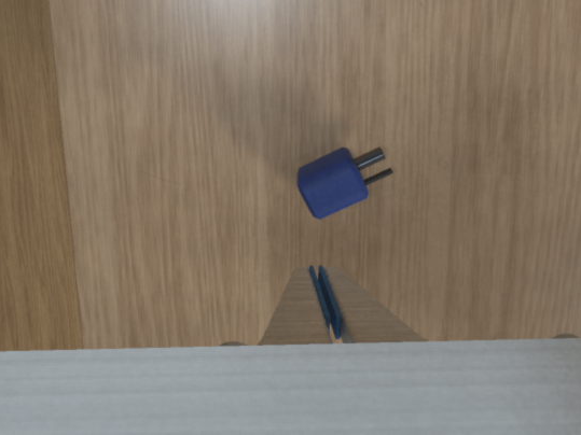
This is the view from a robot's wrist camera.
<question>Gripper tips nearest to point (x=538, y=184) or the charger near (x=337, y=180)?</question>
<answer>The answer is the charger near (x=337, y=180).</answer>
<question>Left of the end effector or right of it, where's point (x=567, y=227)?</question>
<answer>Hmm, right.</answer>
